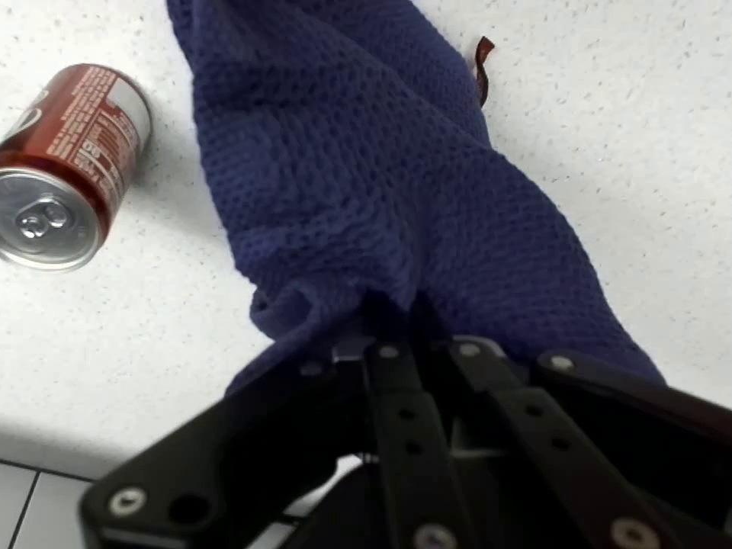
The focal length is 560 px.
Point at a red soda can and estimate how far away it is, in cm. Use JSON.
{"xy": [70, 152], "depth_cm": 22.6}
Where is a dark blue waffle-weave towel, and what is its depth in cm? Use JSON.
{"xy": [336, 152], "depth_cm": 13.9}
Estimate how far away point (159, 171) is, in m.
0.331
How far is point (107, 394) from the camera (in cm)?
47.9
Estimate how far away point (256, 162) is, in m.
0.136
